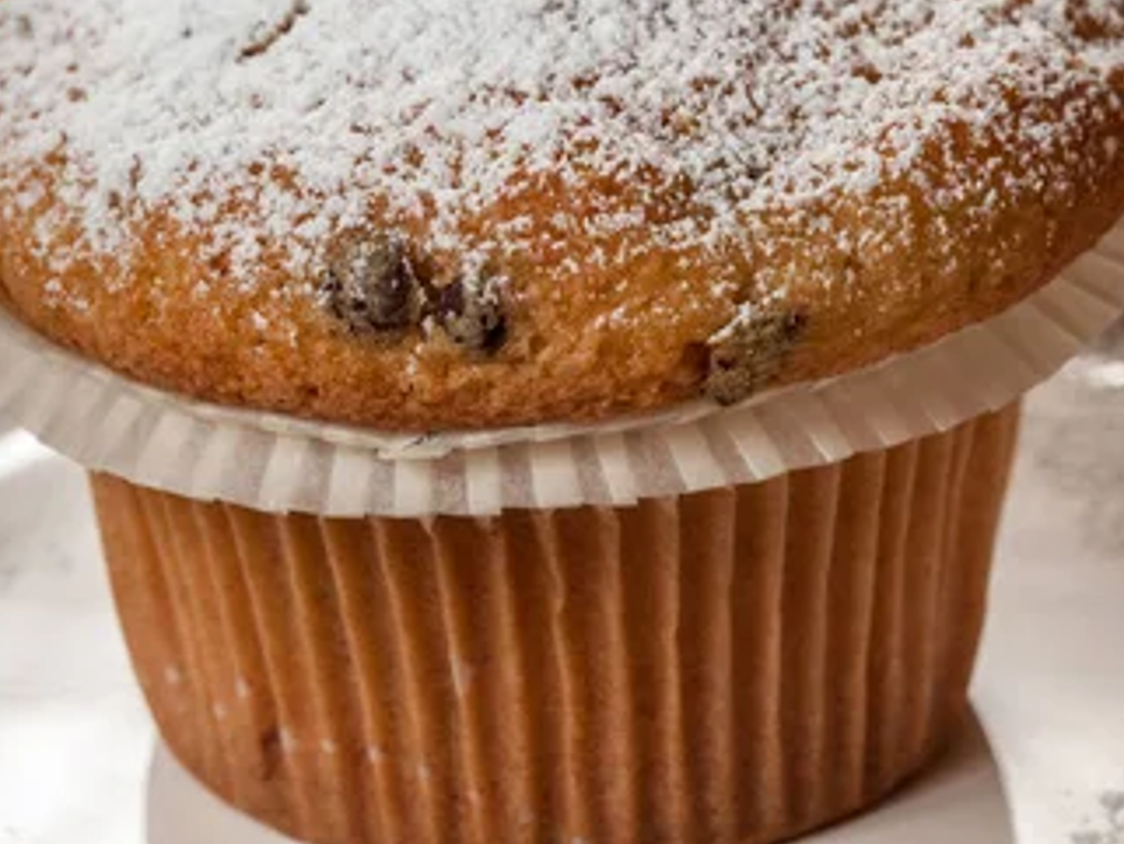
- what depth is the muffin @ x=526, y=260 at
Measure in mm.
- 254 mm
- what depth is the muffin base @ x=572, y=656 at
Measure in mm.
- 272 mm
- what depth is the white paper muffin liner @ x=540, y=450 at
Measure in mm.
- 256 mm
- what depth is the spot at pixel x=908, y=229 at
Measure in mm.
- 257 mm
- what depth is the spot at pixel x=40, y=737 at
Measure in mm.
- 285 mm
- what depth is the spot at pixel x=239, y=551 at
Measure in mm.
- 272 mm
